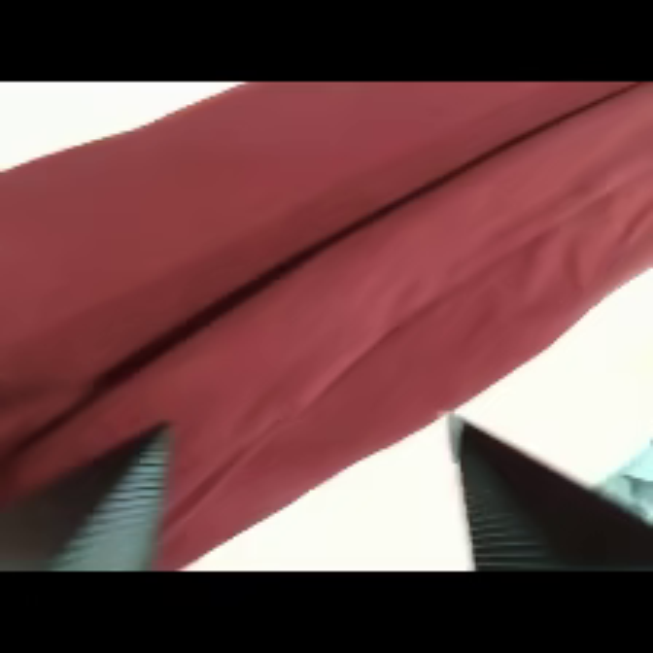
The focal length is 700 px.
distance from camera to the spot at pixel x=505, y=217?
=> Roughly 12.8 in.
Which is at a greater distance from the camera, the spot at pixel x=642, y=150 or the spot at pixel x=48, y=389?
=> The spot at pixel x=642, y=150.
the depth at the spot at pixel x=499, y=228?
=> Roughly 12.9 in.
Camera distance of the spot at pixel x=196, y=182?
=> Roughly 9.6 in.
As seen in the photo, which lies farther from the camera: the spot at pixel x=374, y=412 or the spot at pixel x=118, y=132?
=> The spot at pixel x=374, y=412.
